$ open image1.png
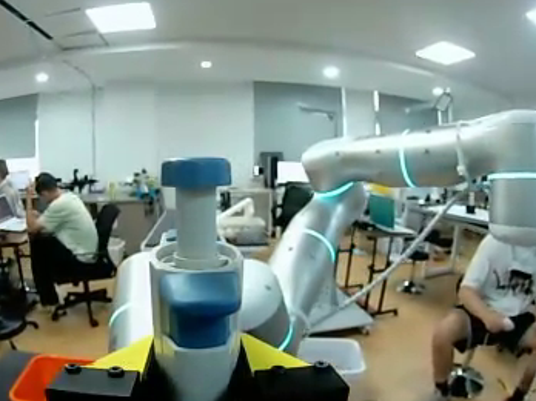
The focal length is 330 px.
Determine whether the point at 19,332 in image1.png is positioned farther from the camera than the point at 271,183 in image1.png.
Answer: no
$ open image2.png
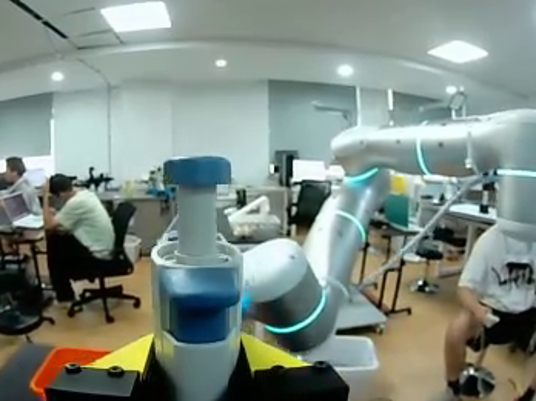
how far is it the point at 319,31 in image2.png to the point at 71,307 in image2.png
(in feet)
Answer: 12.1 ft
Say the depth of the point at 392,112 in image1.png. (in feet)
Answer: 19.3 ft
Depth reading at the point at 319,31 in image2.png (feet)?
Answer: 10.9 ft
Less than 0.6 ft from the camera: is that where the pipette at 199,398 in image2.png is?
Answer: yes
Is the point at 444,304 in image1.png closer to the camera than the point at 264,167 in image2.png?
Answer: yes
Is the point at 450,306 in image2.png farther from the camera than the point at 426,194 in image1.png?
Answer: no
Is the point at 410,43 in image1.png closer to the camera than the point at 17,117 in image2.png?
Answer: yes
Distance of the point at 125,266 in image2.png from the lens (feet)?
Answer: 7.4 ft
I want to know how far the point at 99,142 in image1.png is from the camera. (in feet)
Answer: 15.1 ft
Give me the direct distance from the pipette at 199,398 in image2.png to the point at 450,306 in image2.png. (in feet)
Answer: 10.6 ft
